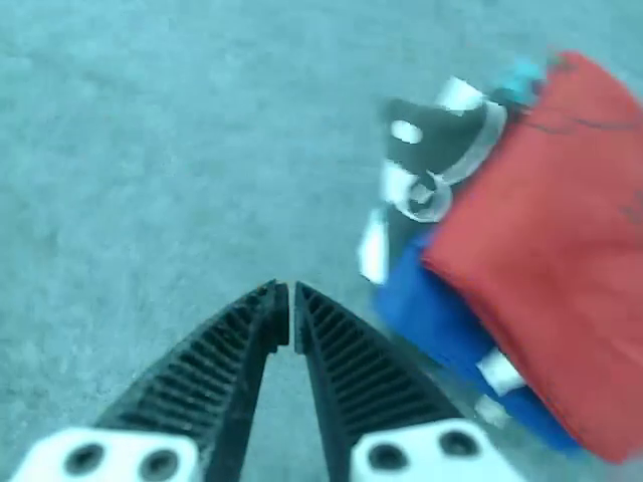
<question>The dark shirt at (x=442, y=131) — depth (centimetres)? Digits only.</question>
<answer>25.2</answer>
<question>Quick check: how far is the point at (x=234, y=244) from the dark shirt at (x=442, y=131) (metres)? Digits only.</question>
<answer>0.139</answer>
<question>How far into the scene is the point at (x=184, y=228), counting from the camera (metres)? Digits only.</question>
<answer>0.271</answer>
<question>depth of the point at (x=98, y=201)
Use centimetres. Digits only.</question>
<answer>26.2</answer>
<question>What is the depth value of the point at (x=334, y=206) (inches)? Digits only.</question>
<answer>11.5</answer>
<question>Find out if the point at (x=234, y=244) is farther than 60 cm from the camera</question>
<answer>no</answer>
